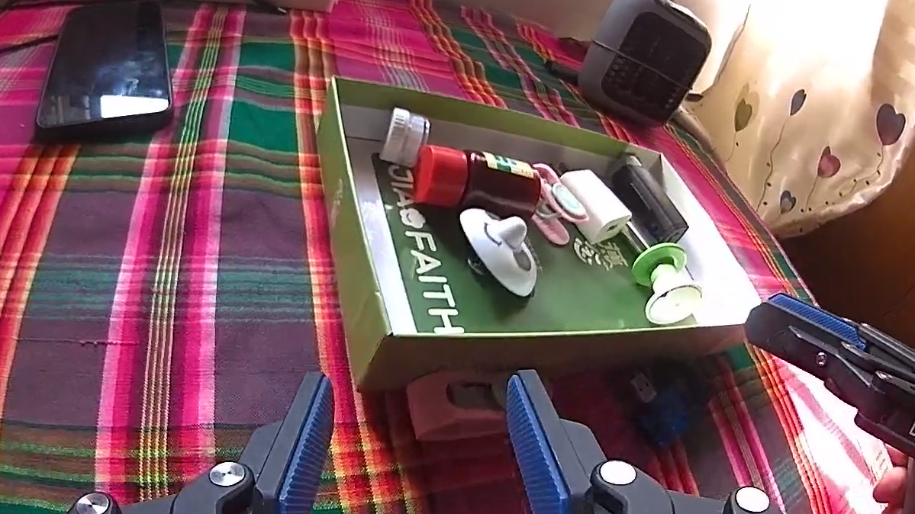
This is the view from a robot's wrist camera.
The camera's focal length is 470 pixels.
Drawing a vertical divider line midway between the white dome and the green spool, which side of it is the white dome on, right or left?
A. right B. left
B. left
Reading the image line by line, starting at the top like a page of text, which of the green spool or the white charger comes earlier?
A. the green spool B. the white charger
B. the white charger
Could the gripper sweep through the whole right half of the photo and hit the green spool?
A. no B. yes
B. yes
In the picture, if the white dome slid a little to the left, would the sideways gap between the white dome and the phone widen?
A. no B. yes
A. no
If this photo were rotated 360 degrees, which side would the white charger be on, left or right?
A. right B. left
A. right
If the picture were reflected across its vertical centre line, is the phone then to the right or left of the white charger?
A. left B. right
B. right
